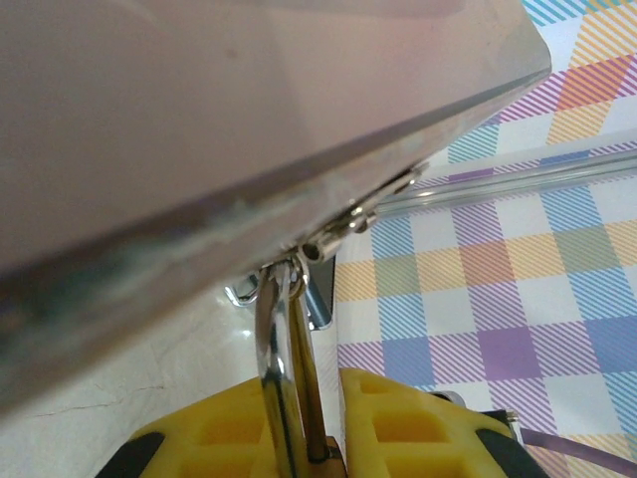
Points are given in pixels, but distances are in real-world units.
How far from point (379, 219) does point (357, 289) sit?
0.560 ft

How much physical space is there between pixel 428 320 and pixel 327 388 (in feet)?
0.832

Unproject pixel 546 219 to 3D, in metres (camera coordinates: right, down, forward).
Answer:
(0.466, -0.041, 0.772)

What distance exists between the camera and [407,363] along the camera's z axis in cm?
72.8

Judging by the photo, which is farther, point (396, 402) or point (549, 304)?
point (549, 304)

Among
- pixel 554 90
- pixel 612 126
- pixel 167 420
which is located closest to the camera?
pixel 167 420

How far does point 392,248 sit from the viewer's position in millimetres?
846

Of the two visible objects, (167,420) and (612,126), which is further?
(612,126)

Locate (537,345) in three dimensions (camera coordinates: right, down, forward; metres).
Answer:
(0.395, 0.184, 0.679)

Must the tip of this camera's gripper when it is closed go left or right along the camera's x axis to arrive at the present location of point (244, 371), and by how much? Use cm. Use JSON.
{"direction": "left", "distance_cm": 6.4}

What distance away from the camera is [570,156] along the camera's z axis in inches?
30.06

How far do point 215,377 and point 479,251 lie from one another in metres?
0.635

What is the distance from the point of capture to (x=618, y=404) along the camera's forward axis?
1.999 ft

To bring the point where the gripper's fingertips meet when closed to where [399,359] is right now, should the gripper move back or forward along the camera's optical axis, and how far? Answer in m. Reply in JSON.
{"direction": "forward", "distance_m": 0.644}

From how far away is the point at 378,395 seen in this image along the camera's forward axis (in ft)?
0.246

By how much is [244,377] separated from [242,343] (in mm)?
31

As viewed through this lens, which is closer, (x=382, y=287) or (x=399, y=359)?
(x=399, y=359)

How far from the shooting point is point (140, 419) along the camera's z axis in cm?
22.8

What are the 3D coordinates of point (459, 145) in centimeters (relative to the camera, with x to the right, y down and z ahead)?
(27.7, -17.9, 73.7)

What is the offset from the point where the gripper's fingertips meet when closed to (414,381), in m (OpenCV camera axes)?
(0.185, 0.223, 0.618)

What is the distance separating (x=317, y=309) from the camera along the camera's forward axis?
0.411 meters

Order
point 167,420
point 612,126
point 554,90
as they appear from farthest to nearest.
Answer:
point 612,126 > point 554,90 > point 167,420

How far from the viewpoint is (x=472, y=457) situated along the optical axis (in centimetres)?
5.7

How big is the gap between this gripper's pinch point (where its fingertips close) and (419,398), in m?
0.028

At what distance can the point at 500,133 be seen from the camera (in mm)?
708

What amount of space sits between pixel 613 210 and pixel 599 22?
14.66 inches
